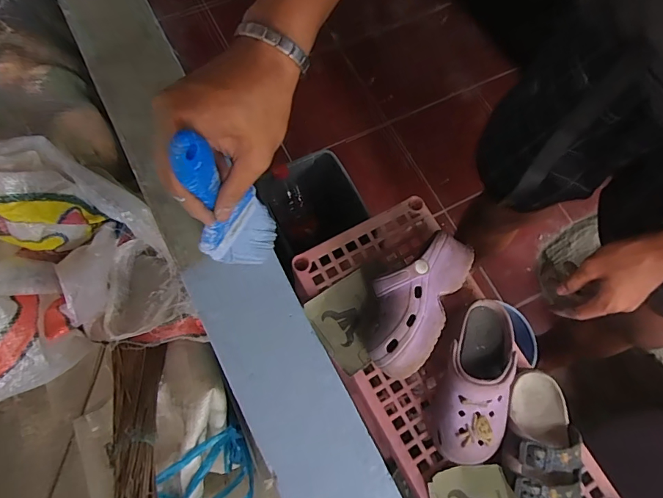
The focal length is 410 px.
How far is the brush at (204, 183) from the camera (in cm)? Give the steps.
Edge pixels: (193, 130), (240, 263)
Physical size across the line of sight: about 11.7 cm
Size in pixels = sqrt((240 - 193)^2 + (263 - 130)^2) = 141 px
Distance from the camera = focal length * physical size / size in pixels = 410 * 11.7 / 141 = 34.0 cm
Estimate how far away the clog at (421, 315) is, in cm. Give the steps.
Edge pixels: (445, 232), (380, 369)
Physical size across the line of sight: about 19.5 cm
Size in pixels = sqrt((445 - 380)^2 + (369 - 232)^2) = 152 px
Distance from the camera = focal length * physical size / size in pixels = 410 * 19.5 / 152 = 52.6 cm
